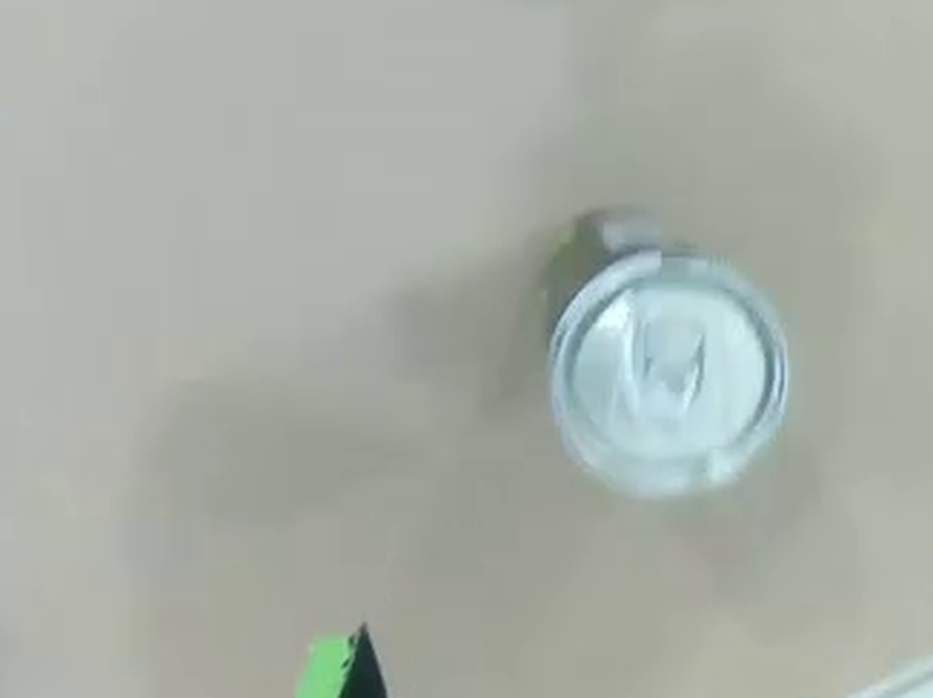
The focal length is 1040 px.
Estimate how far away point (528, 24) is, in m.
0.341
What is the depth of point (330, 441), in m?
0.365
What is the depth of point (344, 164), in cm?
34.6
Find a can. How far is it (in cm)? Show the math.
Position in the image: (668, 347)
Opposite edges: (550, 354), (785, 354)
Size in the image = 785 - 550 = 235 px
Actual size ~ 5.2 cm
Depth = focal length * actual size / size in the image = 1040 * 5.2 / 235 = 23.0 cm
